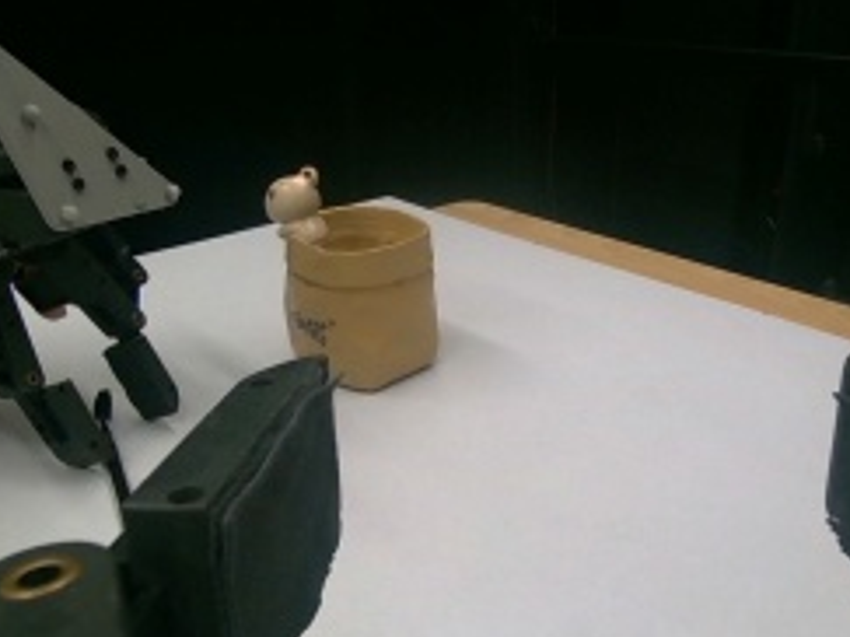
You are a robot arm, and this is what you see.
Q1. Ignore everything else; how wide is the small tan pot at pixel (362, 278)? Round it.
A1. Roughly 8 cm.

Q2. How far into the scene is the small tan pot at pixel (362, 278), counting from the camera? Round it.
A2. Roughly 37 cm.

